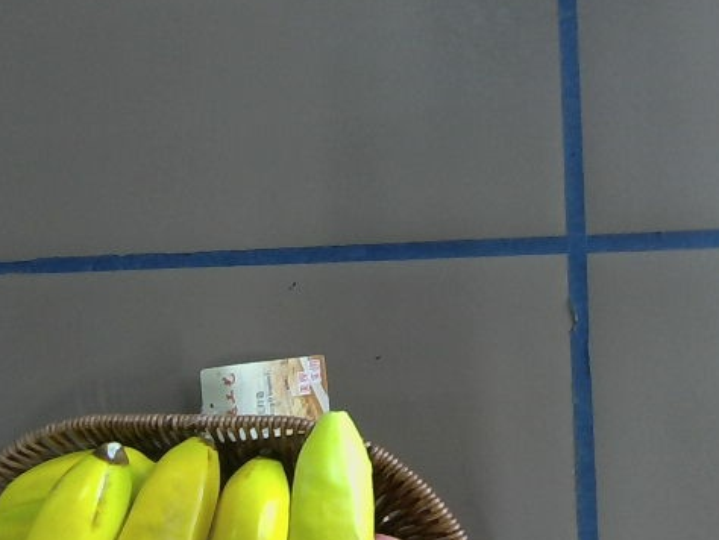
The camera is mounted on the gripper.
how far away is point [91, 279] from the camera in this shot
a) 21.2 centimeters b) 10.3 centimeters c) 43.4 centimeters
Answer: c) 43.4 centimeters
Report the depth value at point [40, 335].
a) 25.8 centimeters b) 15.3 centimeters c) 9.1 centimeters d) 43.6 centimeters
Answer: d) 43.6 centimeters
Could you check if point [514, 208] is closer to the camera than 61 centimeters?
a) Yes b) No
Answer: a) Yes
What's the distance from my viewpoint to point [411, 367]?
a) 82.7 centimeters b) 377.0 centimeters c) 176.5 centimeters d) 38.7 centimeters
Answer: d) 38.7 centimeters
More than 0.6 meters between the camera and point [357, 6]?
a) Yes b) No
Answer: b) No
